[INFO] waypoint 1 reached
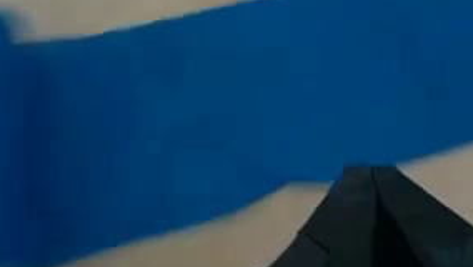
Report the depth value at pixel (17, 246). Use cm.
20.8 centimetres

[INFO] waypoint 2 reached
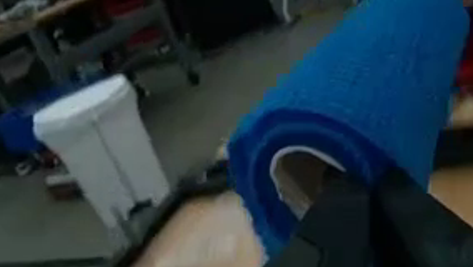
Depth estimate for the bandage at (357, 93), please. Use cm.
10.4 centimetres

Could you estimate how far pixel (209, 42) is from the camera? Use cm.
473.6 centimetres

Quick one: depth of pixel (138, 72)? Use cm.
485.8 centimetres

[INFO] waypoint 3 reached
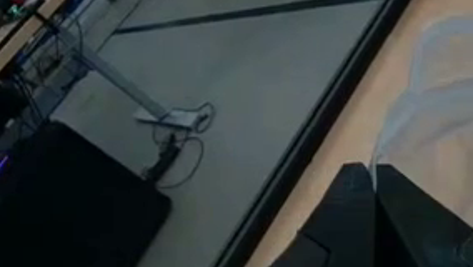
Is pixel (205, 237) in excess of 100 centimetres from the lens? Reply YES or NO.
YES

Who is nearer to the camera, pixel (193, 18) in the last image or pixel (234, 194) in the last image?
Pixel (234, 194) in the last image

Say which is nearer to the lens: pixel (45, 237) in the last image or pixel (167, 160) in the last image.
Pixel (45, 237) in the last image

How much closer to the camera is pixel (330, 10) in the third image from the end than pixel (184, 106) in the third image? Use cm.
256.3 centimetres

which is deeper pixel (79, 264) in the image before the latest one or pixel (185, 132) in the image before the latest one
Pixel (185, 132) in the image before the latest one

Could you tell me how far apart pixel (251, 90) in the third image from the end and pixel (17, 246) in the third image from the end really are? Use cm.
11.0 centimetres

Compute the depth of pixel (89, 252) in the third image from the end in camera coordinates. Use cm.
22.3 centimetres

